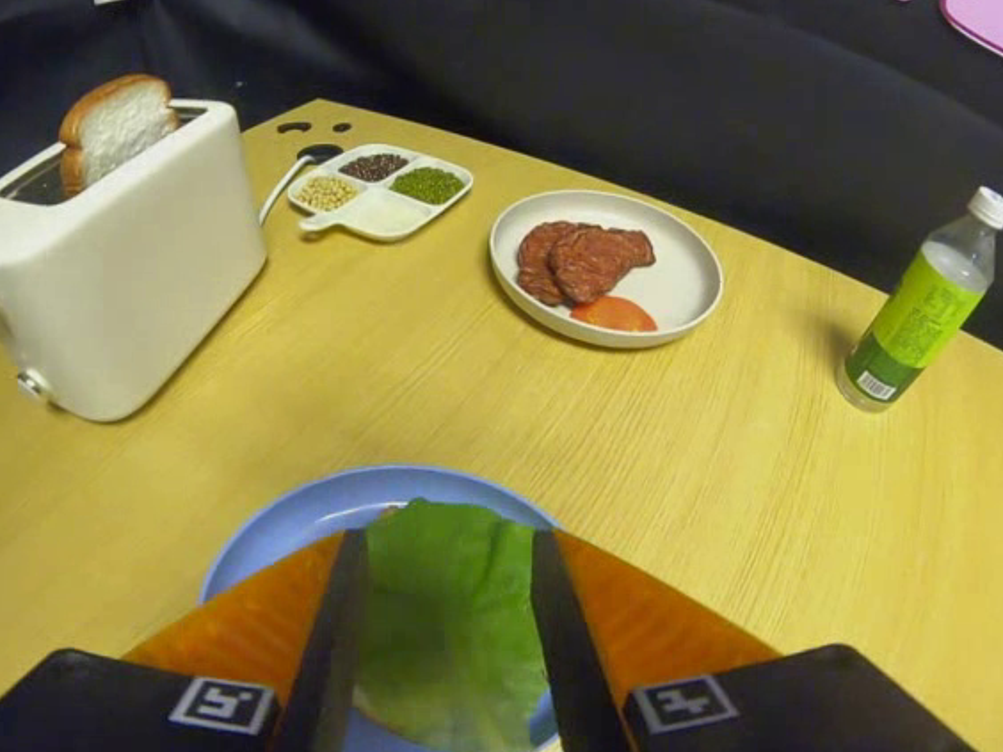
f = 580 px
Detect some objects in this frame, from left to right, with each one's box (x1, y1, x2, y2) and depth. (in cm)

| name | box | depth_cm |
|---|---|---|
| bread slice | [59, 73, 180, 196] | 29.1 |
| white divided dish | [286, 144, 473, 242] | 53.9 |
| white divided dish | [489, 190, 724, 348] | 47.9 |
| brown meat patty | [516, 220, 580, 306] | 47.7 |
| brown meat patty | [550, 226, 654, 306] | 46.8 |

